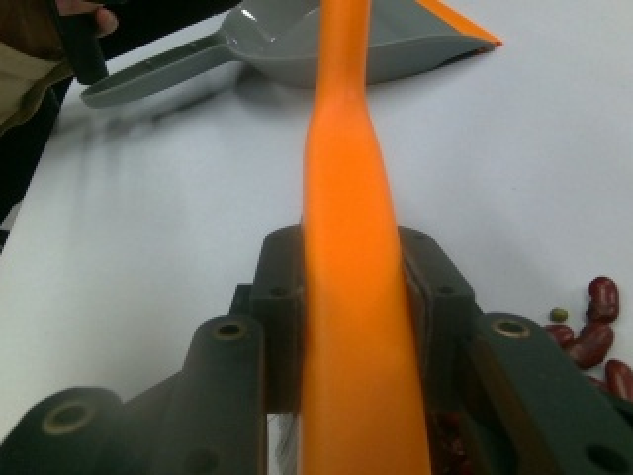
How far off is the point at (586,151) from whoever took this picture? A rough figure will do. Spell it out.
One hundred seventy-five millimetres.
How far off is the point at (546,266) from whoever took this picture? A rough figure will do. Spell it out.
One hundred forty-six millimetres.
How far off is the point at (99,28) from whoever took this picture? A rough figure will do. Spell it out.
Two hundred ninety-four millimetres.
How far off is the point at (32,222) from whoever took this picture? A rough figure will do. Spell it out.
Two hundred seventy-six millimetres.
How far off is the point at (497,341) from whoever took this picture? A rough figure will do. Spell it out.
Sixty-six millimetres.
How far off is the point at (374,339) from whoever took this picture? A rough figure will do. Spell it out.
Seventy-eight millimetres.
